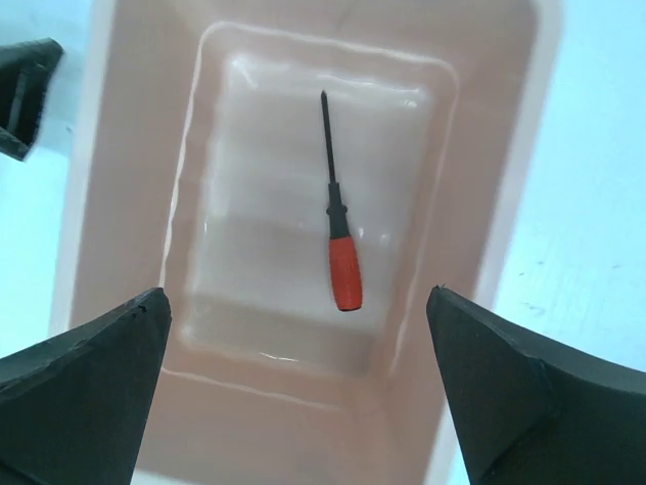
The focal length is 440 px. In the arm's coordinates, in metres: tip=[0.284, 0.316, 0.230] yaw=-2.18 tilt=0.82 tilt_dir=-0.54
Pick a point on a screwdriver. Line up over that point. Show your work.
Screwdriver: pixel (340, 246)
Spot straight below the gripper: (323, 252)
Offset right in the image ≈ 0.014 m
Offset up in the image ≈ 0.006 m
Image right, in the arm's axes = (cos(yaw), sin(yaw)) = (cos(-2.18), sin(-2.18)) = (-0.572, -0.820)
Image up, in the arm's axes = (-sin(yaw), cos(yaw)) = (0.820, -0.572)
Move = offset right · image right + offset up · image up = 0.014 · (-0.572, -0.820) + 0.006 · (0.820, -0.572) = (-0.003, -0.015) m
Target = tip + move = (0.284, 0.316) + (-0.003, -0.015) = (0.281, 0.301) m
Distance to move = √((-0.003)² + (-0.015)²) = 0.015 m
Lined up before moving (within 0.02 m)? 0.015 < 0.02, so yes
